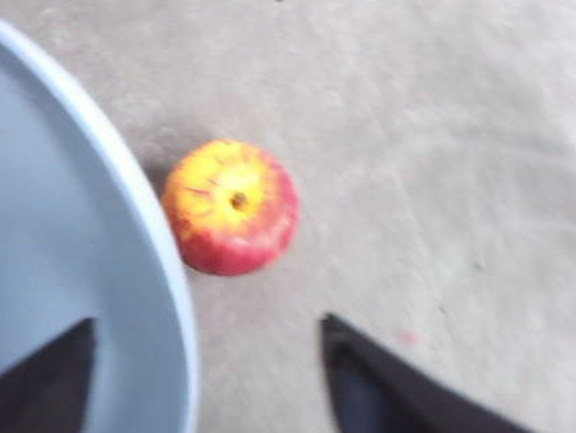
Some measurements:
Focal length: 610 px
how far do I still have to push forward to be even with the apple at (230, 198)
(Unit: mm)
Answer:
~204 mm.
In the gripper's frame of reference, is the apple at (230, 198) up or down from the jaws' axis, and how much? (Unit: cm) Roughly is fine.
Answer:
4 cm down.
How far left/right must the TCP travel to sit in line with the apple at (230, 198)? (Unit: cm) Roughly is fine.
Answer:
1 cm right.
